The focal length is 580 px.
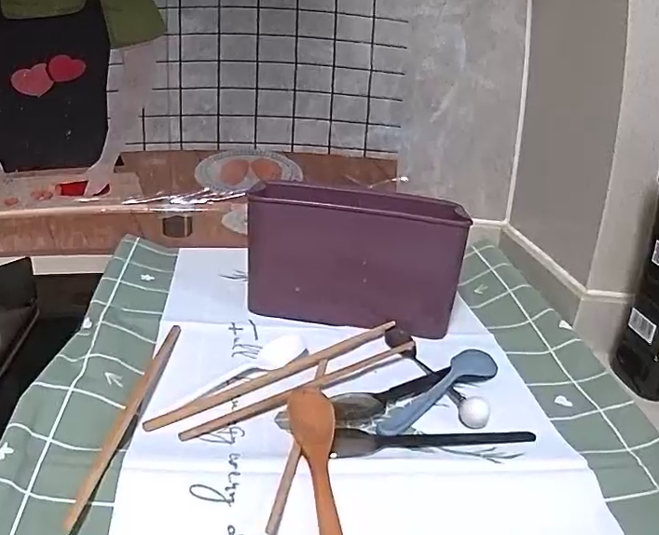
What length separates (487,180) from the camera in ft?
2.220

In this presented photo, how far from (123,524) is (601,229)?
467mm

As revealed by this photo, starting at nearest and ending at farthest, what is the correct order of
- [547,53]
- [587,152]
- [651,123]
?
[651,123] → [587,152] → [547,53]

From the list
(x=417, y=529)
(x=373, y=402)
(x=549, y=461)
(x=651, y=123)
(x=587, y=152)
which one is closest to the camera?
(x=417, y=529)

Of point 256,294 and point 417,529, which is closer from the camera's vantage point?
point 417,529

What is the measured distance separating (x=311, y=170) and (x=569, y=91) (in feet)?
0.982

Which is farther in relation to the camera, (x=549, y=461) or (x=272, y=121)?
(x=272, y=121)

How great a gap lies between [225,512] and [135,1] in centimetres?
51.8

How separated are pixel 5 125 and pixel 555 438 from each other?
62.4 cm

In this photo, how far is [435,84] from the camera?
2.055ft

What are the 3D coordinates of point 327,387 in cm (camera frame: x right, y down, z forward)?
(-0.1, 8.7, 41.4)

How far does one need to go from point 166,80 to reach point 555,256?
44.6cm

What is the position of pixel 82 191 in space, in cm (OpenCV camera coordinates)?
(-27.5, -9.5, 61.0)

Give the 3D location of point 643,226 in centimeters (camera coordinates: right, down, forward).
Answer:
(30.6, -5.4, 49.9)

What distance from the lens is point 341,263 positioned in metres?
0.485

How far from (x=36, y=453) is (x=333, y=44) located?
499 millimetres

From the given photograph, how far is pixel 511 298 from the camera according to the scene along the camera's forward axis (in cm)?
57.1

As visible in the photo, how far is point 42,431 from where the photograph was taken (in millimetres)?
305

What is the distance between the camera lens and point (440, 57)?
61.6 centimetres

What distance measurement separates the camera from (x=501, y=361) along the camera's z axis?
1.574 feet

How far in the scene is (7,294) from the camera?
445 millimetres

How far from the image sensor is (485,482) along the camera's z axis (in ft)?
1.063

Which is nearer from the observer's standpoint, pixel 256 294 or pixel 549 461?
pixel 549 461
